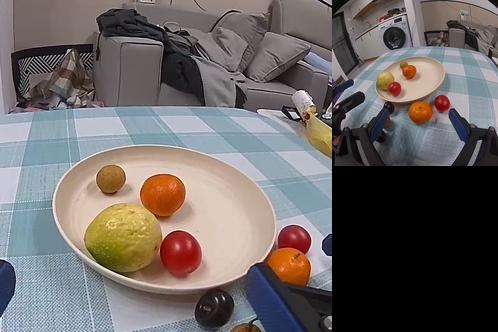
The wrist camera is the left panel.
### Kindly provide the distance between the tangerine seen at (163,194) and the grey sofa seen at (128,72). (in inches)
37.0

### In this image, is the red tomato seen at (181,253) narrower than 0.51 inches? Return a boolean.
false

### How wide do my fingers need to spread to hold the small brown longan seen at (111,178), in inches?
1.1

